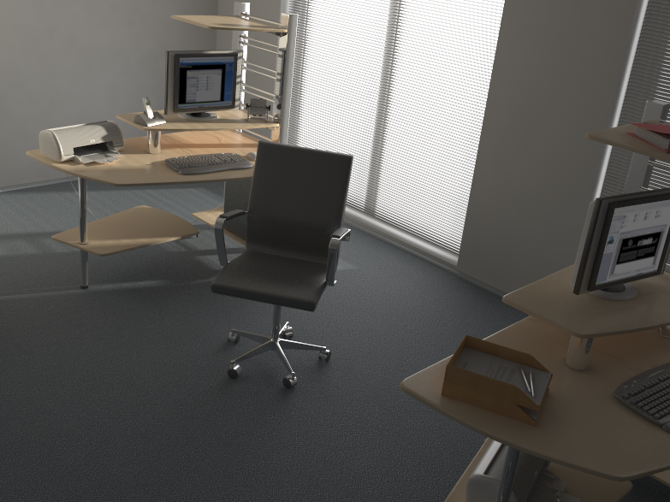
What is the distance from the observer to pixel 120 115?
4.54m

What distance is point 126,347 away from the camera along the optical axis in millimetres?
3872

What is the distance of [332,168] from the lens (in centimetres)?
374

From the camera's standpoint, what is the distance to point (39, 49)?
17.8 feet

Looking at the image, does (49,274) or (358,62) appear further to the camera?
(358,62)

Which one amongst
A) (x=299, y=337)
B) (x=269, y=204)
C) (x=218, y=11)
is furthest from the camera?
(x=218, y=11)

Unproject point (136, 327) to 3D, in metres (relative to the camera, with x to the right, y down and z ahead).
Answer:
(-1.05, 0.40, 4.07)

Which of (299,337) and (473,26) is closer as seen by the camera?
(299,337)

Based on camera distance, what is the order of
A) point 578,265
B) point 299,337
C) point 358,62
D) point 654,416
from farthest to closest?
1. point 358,62
2. point 299,337
3. point 578,265
4. point 654,416

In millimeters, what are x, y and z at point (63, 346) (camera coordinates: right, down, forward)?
(-1350, 476, 3818)

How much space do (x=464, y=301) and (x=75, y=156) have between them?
2.45 metres

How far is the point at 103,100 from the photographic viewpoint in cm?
593

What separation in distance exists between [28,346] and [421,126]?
2.83m

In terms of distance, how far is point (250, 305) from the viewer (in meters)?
4.41

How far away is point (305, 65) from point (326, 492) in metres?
3.83

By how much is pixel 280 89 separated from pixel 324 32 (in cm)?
112

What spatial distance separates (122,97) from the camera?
604 centimetres

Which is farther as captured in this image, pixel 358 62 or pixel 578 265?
pixel 358 62

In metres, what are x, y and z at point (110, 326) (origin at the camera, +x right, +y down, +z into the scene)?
(-1.18, 0.40, 4.05)

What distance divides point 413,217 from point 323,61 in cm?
140

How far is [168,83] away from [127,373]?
1.75m

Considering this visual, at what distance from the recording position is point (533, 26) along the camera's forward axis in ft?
14.2

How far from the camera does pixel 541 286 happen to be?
9.60 feet
